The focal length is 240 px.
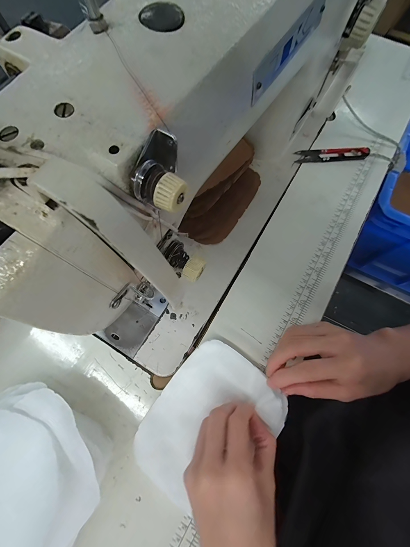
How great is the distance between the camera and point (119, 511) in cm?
23.1

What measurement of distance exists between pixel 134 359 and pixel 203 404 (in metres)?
0.092

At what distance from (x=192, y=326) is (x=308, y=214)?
22.0cm

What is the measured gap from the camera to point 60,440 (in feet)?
0.673

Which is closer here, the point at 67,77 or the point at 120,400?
the point at 67,77

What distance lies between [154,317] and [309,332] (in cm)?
17.1

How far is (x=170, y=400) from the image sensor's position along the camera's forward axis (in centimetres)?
24.4

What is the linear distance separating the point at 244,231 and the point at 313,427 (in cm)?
25.9

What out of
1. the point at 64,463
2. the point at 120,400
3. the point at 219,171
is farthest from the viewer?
the point at 219,171

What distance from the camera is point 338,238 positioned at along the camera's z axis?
31.8cm

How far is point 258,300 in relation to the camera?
0.291m

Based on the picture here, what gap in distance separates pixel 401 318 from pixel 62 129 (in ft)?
3.943

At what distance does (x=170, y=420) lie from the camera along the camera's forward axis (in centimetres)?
23.8

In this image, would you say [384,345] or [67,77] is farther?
[384,345]

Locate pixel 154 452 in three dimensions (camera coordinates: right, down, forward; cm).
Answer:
(-4.9, 17.3, 22.8)

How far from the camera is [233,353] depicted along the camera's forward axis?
25.7 centimetres

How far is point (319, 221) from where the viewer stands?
0.326 metres

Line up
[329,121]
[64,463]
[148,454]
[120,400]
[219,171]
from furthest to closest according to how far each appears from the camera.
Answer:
[329,121], [219,171], [120,400], [148,454], [64,463]

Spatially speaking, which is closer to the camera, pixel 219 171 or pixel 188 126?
pixel 188 126

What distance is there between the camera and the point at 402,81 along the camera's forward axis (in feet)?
1.356

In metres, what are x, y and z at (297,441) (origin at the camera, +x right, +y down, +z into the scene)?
(0.112, 0.204, 0.286)

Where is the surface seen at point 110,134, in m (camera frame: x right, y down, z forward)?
(-0.037, -0.054, 0.092)

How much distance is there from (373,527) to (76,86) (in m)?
0.373
